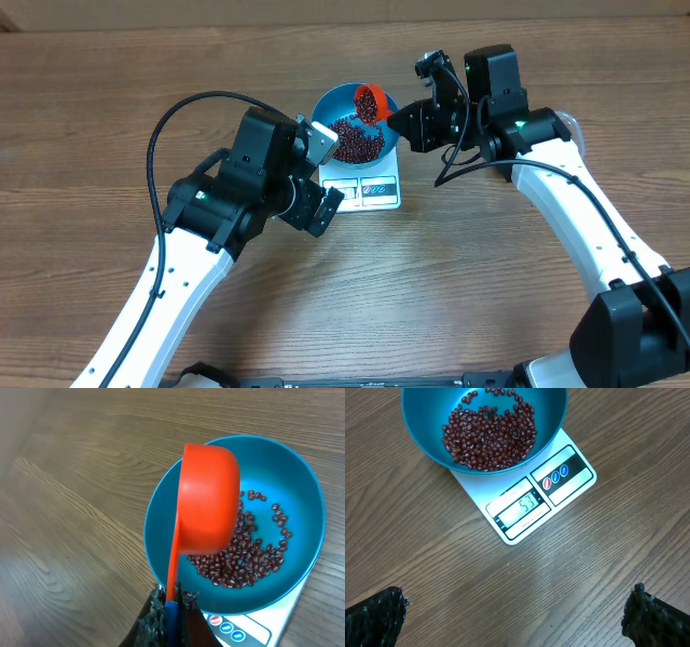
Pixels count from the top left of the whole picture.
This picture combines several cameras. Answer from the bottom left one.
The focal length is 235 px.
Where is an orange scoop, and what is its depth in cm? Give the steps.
Pixel: (209, 496)
Endpoints: (177, 516), (235, 523)
Size in pixels = √((235 − 177)² + (523 − 516)²) = 58 px
Actual size ≈ 3.0 cm
Depth = focal length × actual size ÷ size in pixels = 235 × 3.0 ÷ 58 = 12.2 cm
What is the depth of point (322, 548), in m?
0.250
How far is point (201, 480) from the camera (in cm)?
11.3
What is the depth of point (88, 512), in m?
0.472
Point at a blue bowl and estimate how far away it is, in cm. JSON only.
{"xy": [306, 489], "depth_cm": 19.9}
